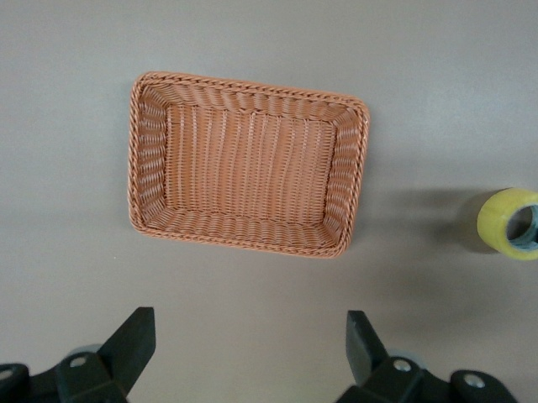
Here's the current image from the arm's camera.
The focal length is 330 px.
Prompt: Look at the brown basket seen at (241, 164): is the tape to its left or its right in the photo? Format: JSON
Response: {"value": "right"}

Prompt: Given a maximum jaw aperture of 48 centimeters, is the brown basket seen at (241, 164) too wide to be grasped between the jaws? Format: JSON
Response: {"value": false}

